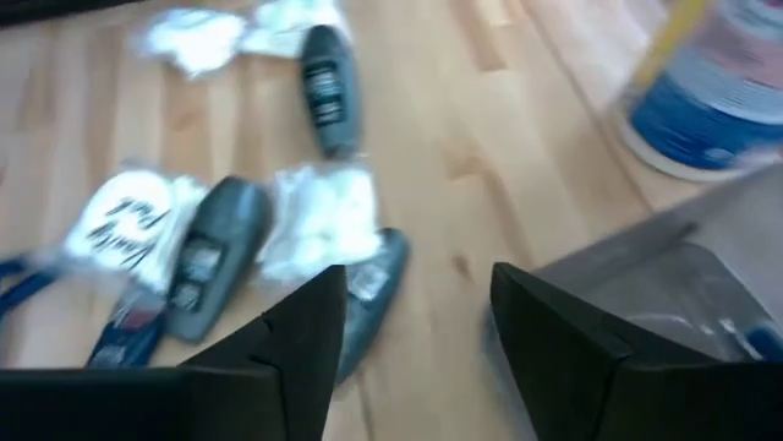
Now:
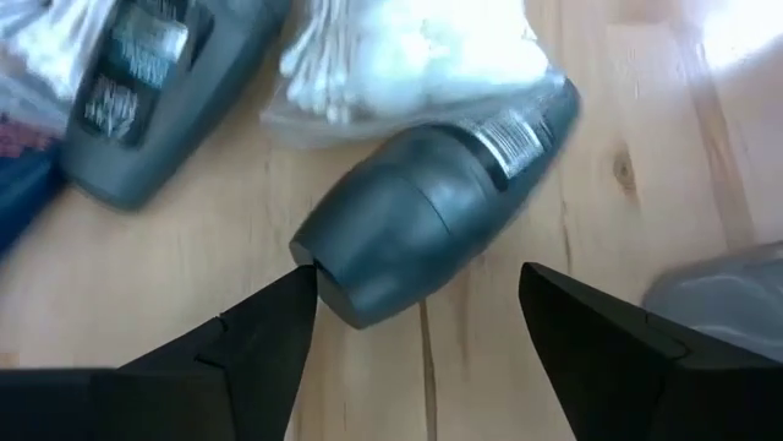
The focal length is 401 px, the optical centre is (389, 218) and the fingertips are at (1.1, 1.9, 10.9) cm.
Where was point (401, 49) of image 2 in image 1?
[312, 245]
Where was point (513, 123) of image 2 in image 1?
[370, 272]
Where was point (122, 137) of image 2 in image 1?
[191, 308]
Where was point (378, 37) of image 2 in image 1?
[302, 240]
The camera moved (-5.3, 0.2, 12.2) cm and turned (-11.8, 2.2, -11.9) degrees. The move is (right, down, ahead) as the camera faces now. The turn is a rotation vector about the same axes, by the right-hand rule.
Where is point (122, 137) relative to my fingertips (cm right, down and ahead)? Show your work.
In image 1: (191, 308)
Lens distortion: small
With the camera's turn undone = (191, 308) rotated by (11.8, -2.2, 11.9) degrees = (169, 181)
Shift in x = 169 - 122 = 47 px
Pixels from centre = 169 - 389 = -220 px
Depth = (focal length * move right - pixels from centre * move ahead) / shift = (401 * (-5.3) - (-220) * 12.2) / 47 = (-2125.3 - (-2684)) / 47 = 558.7 / 47 = 11.9 cm
Right of the camera = (x - centre x) * depth / focal length = (122 - 389) * 11.9 / 401 = -7.9 cm
Down from the camera = (y - centre y) * depth / focal length = (137 - 218) * 11.9 / 401 = -2.4 cm
From the fingertips = (right, down, depth) - fingertips = (-7.9, -2.4, 11.9) - (1.1, 1.9, 10.9) = (-9.0, -4.3, 1.0) cm
Between the fingers? no
